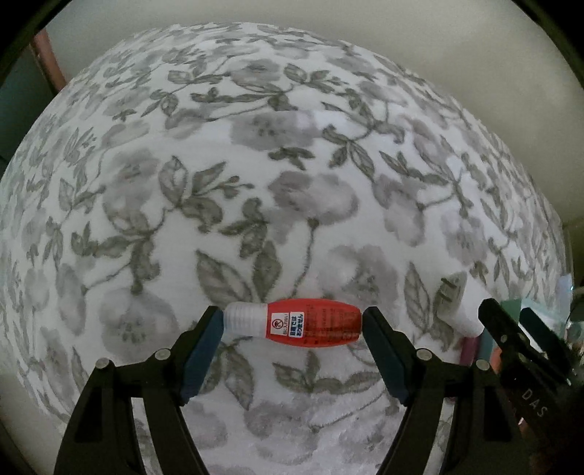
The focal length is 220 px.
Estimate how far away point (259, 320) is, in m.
0.108
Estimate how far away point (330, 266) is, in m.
0.148
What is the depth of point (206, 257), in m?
0.141
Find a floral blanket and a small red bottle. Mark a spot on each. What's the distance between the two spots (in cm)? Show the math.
Floral blanket: at (222, 164), depth ~ 15.8 cm
Small red bottle: at (299, 322), depth ~ 10.7 cm
Offset across the image ~ 11.7 cm
Depth offset = 15.8 - 10.7 = 5.1 cm
Distance = sqrt(offset across the image**2 + depth offset**2) = sqrt(11.7**2 + 5.1**2) = 12.8 cm
